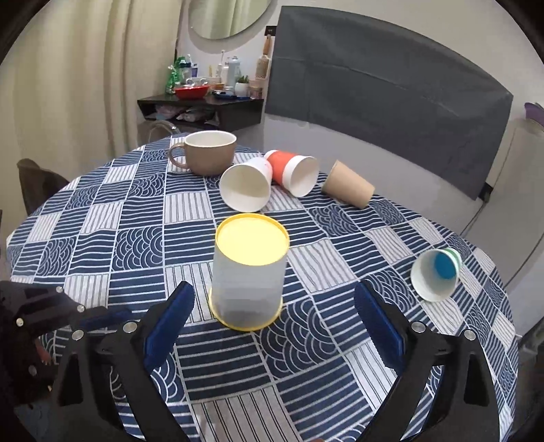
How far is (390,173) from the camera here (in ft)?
2.755

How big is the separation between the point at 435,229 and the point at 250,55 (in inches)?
42.34

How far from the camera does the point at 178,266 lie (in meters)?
0.220

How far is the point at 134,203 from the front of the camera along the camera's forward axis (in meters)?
0.288

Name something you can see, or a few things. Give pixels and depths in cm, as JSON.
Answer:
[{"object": "white cup", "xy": [246, 184], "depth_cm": 30.7}, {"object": "brown cup", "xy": [348, 189], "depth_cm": 35.3}, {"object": "blue patterned tablecloth", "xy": [111, 244], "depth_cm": 22.0}, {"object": "beige mug", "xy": [208, 151], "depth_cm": 33.3}, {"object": "orange-and-white cup", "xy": [294, 170], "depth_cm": 33.0}]

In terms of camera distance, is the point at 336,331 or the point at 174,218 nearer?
the point at 336,331

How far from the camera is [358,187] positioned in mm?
347

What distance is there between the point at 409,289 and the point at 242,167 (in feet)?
0.955

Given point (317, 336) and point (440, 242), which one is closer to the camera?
point (317, 336)

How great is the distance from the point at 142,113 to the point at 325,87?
986mm

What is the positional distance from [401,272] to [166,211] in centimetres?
36.3

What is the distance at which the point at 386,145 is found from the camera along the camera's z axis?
78.7cm

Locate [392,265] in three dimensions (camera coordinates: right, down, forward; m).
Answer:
(0.179, 0.065, 0.273)

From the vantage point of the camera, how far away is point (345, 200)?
375 millimetres

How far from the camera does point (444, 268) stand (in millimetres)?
254

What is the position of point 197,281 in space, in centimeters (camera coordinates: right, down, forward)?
(-8.0, 6.5, 21.1)

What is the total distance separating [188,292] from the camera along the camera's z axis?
105 millimetres

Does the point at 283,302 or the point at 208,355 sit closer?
the point at 208,355
